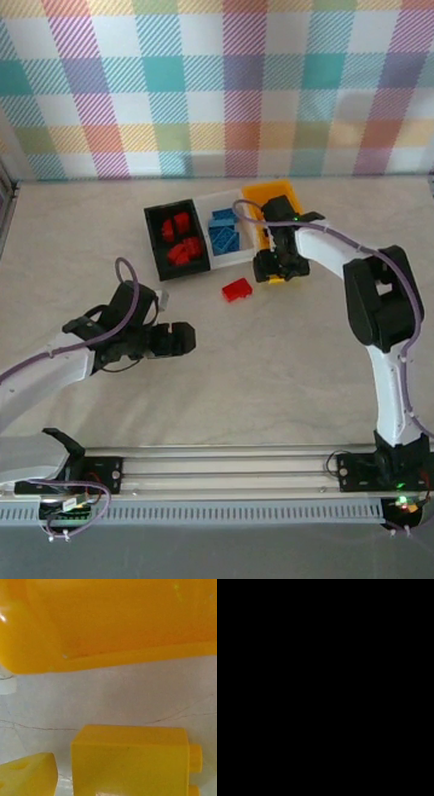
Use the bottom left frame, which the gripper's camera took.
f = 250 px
The yellow bin near (161,600) — depth? No need to be exact. Write numbers in words. -> four centimetres
For the fingers to point straight at the yellow bin near (161,600), how much horizontal and vertical travel is needed? No need to be exact. Write numbers in words. -> right zero centimetres, up six centimetres
